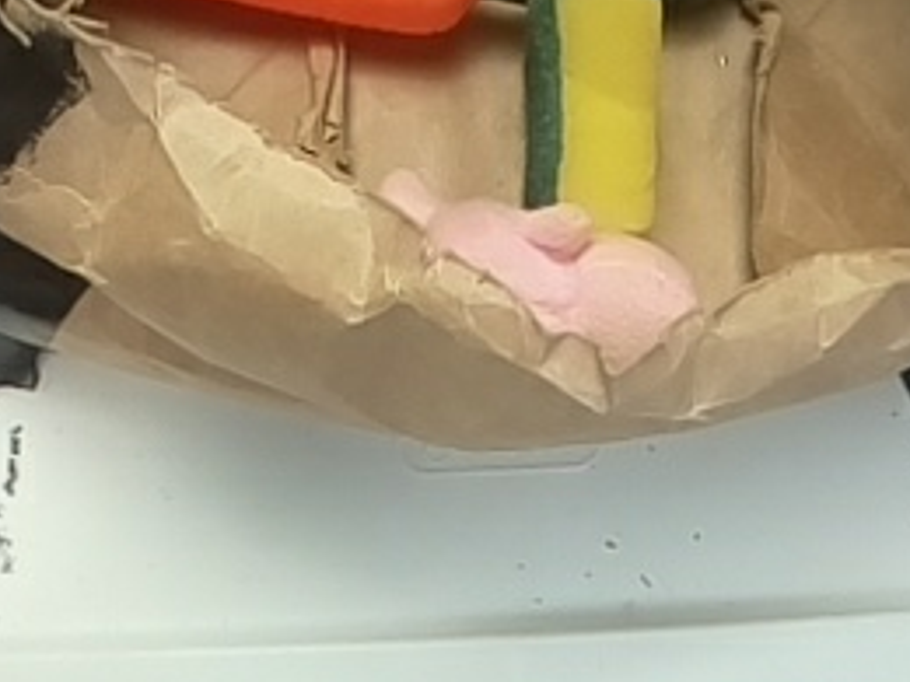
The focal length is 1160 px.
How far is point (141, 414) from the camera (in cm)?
28.7
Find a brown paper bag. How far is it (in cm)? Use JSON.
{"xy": [358, 323], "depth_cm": 16.6}
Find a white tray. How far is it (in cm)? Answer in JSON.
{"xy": [530, 592], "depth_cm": 28.1}
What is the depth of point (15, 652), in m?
0.284
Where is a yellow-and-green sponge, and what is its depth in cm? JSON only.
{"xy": [589, 96], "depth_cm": 25.6}
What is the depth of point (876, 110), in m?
0.285
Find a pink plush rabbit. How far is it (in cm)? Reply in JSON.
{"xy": [537, 264], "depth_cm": 24.8}
